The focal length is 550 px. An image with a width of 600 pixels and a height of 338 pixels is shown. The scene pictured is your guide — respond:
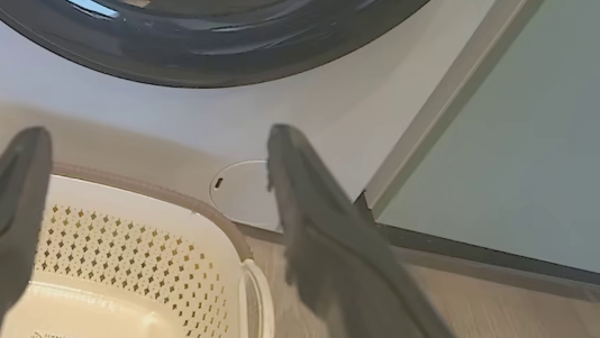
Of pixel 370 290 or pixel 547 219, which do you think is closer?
pixel 370 290

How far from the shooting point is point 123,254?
0.57 metres

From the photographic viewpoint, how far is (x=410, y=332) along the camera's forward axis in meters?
0.07

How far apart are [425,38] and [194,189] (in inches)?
12.08

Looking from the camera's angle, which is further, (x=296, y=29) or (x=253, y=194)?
(x=253, y=194)

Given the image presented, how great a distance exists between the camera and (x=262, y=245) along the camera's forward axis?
2.426 feet

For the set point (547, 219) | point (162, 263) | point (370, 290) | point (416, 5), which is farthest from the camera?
point (547, 219)

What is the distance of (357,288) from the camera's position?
80 millimetres

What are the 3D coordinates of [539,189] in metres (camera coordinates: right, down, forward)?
(0.263, 0.018, 0.703)

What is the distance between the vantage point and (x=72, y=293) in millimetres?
575

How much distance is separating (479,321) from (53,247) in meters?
0.55

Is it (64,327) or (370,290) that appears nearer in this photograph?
(370,290)

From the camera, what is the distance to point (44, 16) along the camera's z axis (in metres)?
0.44

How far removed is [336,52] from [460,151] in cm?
22.6

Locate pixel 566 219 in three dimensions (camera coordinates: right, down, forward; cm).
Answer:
(30.8, 5.5, 74.9)

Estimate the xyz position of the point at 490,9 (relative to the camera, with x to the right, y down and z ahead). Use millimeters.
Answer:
(166, -142, 517)

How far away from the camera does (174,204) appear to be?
53.3 centimetres

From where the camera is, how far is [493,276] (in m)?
0.88

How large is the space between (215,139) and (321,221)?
0.53 metres

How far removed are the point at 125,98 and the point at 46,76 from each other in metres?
0.08

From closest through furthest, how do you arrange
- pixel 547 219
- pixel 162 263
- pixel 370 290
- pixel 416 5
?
pixel 370 290 → pixel 416 5 → pixel 162 263 → pixel 547 219

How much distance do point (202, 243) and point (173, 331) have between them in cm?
11.2

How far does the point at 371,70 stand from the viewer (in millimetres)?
549
